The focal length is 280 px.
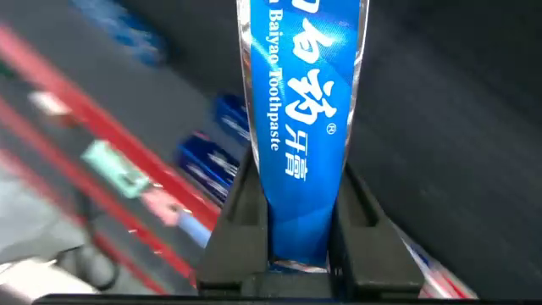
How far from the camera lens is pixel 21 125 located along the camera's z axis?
771mm

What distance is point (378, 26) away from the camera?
45.3cm

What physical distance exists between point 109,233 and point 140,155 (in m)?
0.853

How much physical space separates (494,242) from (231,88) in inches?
23.92

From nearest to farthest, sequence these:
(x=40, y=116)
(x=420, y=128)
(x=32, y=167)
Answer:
(x=420, y=128) → (x=40, y=116) → (x=32, y=167)

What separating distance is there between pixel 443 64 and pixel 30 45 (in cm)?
63.8

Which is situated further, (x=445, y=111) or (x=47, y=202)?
(x=47, y=202)

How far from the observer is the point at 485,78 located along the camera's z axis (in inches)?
16.45

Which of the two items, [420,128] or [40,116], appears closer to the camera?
[420,128]

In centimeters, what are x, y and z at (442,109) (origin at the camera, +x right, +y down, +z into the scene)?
(29.8, -7.8, 47.3)

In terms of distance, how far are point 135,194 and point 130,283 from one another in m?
0.540

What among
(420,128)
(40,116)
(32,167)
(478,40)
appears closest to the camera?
(478,40)

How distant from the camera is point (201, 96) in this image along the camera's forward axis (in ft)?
1.612

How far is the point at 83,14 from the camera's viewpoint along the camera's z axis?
0.498m

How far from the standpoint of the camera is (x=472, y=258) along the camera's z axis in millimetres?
563

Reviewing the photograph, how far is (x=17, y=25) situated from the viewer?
0.438 metres

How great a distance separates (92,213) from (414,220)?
1.111 metres

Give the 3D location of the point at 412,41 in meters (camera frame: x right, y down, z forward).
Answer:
(0.230, -0.180, 0.441)

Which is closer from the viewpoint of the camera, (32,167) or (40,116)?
(40,116)

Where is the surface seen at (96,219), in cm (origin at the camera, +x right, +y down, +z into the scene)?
(-66.4, 25.0, 108.8)

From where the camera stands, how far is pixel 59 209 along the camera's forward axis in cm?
113.7

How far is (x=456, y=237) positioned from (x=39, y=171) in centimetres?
132.9

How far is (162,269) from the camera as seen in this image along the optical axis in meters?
1.070
